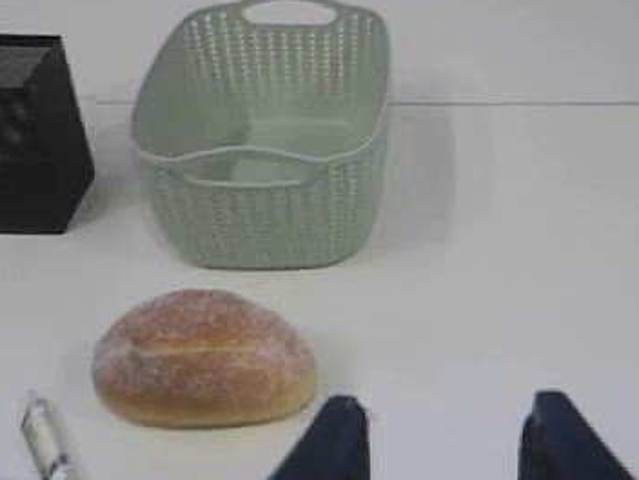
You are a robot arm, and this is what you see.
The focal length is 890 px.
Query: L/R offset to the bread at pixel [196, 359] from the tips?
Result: 11.3 cm left
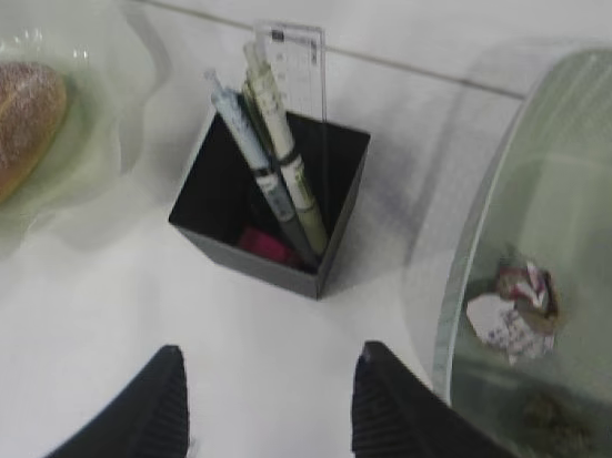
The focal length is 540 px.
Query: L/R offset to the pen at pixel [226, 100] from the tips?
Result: 1.5 cm left
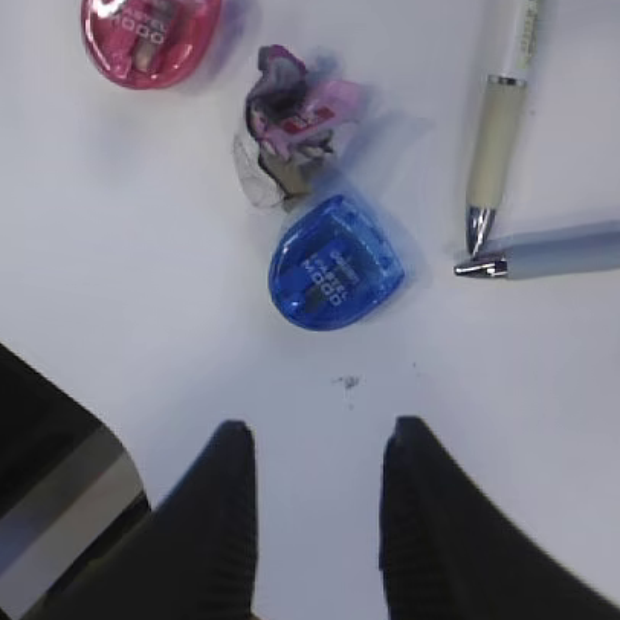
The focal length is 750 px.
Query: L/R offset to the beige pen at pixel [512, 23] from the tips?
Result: 6.2 cm right
